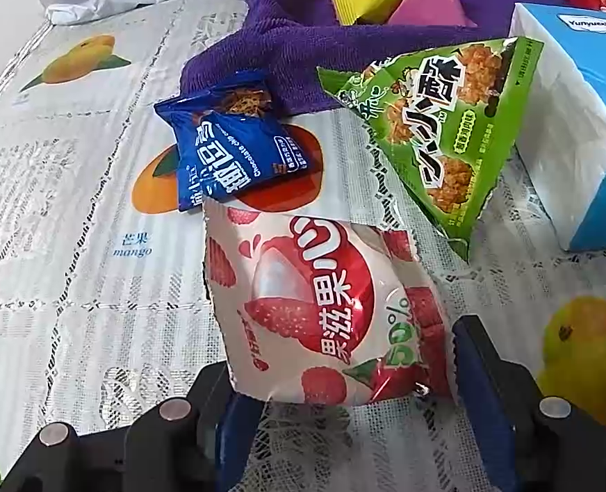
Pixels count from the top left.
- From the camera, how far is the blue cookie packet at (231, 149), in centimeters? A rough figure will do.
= 16
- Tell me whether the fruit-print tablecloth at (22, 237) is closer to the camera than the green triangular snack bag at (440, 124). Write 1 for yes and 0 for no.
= 0
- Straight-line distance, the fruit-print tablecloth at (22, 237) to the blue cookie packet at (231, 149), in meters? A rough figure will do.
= 0.11
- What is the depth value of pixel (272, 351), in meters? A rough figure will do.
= 0.10
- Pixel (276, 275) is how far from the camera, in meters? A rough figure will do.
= 0.11
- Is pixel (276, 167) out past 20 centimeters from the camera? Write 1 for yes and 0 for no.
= 0
